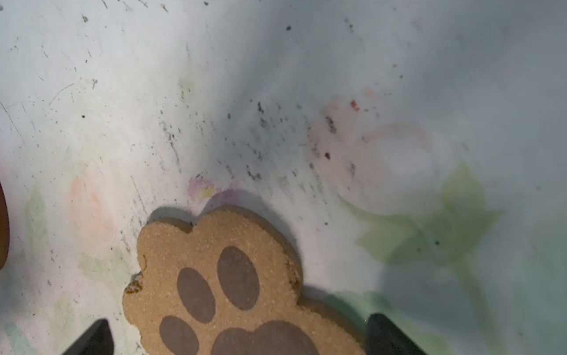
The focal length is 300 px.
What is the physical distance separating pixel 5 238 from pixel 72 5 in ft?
0.589

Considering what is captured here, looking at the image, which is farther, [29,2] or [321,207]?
[29,2]

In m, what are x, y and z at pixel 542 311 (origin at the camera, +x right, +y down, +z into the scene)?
(0.069, 0.033, 0.095)

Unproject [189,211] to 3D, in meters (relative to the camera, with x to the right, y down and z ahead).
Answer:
(-0.045, 0.015, 0.136)

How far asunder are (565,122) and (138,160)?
15.4 cm

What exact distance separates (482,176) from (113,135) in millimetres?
156

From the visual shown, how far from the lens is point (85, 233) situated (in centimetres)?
16.9

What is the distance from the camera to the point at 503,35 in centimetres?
8.7

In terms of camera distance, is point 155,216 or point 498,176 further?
point 155,216

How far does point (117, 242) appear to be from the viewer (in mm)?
159

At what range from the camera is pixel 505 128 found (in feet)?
0.296

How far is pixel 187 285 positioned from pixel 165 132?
0.222 feet

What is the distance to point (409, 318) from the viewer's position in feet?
0.354

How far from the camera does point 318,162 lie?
110 millimetres

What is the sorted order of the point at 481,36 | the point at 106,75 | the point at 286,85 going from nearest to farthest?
the point at 481,36 → the point at 286,85 → the point at 106,75

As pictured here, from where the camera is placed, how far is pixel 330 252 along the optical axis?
0.374ft

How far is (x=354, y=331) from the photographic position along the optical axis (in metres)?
0.114

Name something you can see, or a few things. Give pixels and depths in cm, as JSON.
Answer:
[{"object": "paw-shaped coaster", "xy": [245, 320], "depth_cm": 12.8}]
